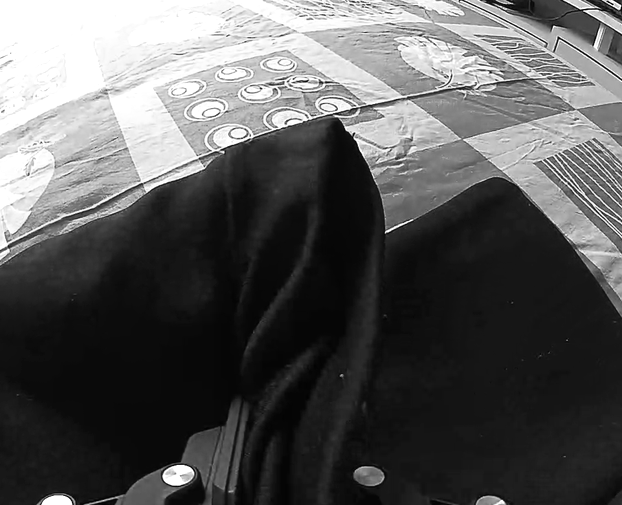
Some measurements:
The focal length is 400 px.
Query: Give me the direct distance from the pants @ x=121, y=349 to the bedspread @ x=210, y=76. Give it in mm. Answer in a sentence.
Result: A string stretched from the pants @ x=121, y=349 to the bedspread @ x=210, y=76 would measure 289mm.
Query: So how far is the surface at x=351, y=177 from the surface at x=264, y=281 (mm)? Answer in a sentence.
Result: A string stretched from the surface at x=351, y=177 to the surface at x=264, y=281 would measure 43mm.
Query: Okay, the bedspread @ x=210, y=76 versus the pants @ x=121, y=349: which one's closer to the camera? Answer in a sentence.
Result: Comparing the bedspread @ x=210, y=76 and the pants @ x=121, y=349, the smaller distance from the camera belongs to the pants.
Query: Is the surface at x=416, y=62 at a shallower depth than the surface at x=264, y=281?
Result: no
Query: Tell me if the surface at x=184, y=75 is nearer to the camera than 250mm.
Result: no
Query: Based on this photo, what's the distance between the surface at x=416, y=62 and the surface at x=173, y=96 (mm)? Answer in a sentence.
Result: The 3D distance between the surface at x=416, y=62 and the surface at x=173, y=96 comes to 245mm.
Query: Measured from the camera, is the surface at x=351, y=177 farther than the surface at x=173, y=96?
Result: no
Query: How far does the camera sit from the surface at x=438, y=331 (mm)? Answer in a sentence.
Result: The photo places the surface at x=438, y=331 at a depth of 136mm.
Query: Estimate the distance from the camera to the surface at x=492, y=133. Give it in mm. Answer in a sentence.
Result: The surface at x=492, y=133 has a depth from the camera of 295mm.
